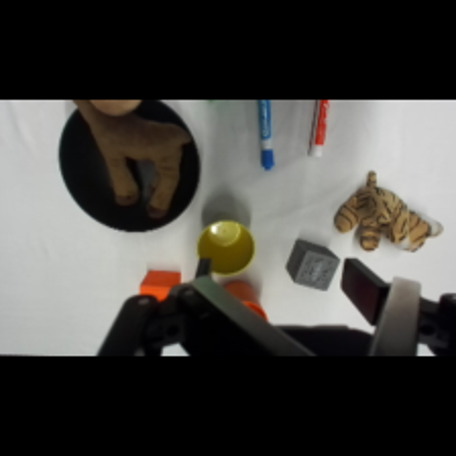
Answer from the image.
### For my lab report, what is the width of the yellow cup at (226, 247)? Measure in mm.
Just about 85 mm.

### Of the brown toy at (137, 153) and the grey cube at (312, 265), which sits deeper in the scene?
The grey cube is deeper.

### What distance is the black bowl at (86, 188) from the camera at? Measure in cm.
About 35.8 cm.

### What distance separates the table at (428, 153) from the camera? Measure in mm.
I'd estimate 385 mm.

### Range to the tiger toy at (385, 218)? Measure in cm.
It's about 37.1 cm away.

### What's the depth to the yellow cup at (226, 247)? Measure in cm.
40.9 cm.

